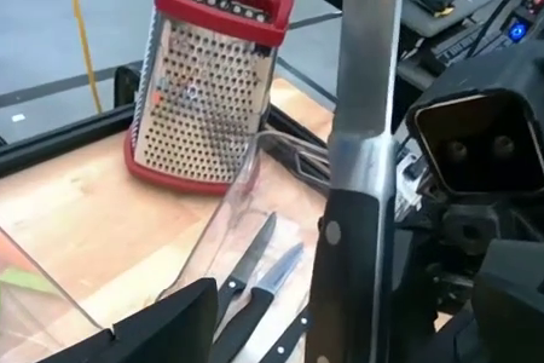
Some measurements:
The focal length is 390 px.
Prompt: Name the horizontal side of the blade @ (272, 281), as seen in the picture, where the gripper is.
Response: right

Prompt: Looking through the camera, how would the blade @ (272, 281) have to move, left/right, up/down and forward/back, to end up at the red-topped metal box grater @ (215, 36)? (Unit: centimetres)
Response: 4.3 centimeters left; 22.0 centimeters up; 7.1 centimeters back

